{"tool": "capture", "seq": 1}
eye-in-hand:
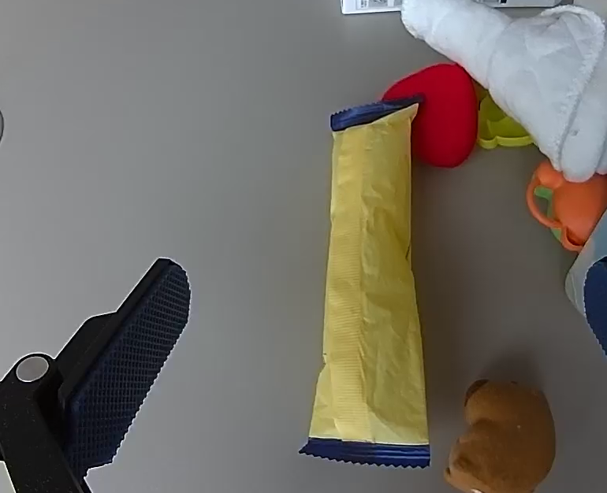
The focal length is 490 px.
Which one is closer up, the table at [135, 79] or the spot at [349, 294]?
The spot at [349, 294]
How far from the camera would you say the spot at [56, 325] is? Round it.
About 21 cm
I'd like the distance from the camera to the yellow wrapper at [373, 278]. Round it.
About 17 cm
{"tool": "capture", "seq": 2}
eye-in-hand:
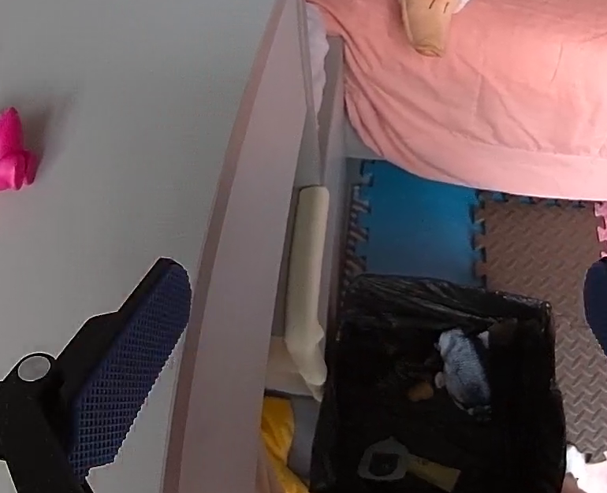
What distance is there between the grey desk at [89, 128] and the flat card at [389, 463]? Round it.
About 74 cm
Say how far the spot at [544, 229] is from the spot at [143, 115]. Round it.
About 95 cm
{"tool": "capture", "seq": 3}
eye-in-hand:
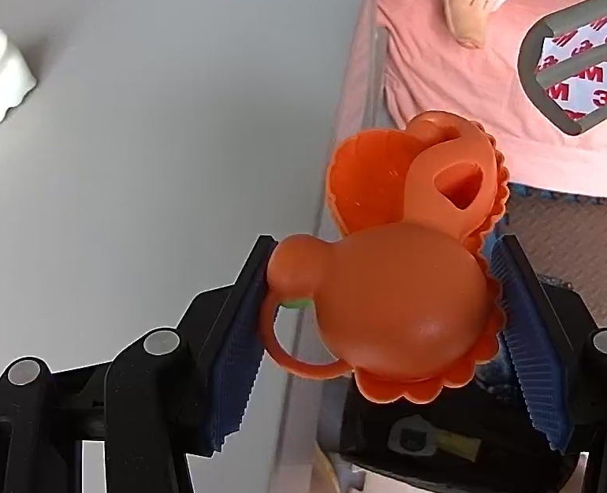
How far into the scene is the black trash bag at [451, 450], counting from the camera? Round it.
About 79 cm
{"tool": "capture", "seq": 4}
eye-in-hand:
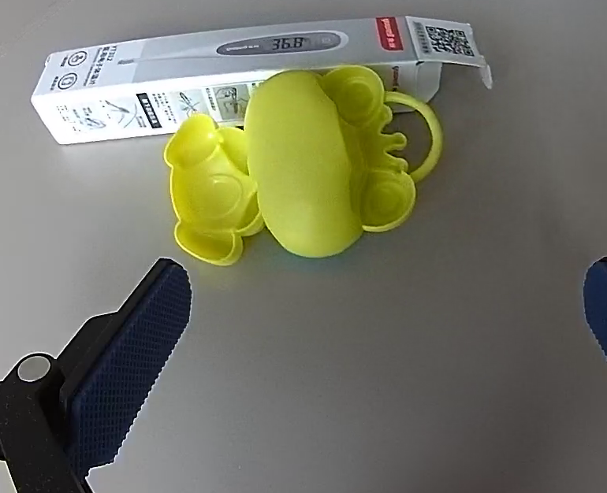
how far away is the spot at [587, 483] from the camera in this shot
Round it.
About 11 cm
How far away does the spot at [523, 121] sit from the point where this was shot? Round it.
About 16 cm
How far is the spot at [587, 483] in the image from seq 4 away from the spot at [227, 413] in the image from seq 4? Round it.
About 10 cm
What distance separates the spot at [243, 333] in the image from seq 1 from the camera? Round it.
About 20 cm
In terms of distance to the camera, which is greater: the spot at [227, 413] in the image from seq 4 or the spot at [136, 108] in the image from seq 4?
The spot at [136, 108] in the image from seq 4
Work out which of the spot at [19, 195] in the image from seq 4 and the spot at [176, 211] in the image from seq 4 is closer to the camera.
The spot at [176, 211] in the image from seq 4
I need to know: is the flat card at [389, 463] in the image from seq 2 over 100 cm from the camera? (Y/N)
N
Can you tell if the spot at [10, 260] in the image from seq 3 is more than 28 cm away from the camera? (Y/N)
N
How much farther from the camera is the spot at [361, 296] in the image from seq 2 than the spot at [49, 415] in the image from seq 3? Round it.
67 cm
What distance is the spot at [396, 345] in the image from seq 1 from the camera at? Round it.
About 17 cm
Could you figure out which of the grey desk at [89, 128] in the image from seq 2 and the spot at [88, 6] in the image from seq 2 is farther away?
The spot at [88, 6] in the image from seq 2
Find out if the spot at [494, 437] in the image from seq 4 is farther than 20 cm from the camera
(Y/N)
N
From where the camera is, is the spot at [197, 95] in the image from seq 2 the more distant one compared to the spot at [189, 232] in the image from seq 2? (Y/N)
Y
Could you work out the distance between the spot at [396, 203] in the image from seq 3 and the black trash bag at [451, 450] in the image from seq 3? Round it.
About 81 cm
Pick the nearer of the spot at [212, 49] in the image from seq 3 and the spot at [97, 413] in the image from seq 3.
The spot at [97, 413] in the image from seq 3
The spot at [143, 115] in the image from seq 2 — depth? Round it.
About 23 cm
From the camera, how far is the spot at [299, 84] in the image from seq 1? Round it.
About 25 cm
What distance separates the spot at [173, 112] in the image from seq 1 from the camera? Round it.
About 25 cm
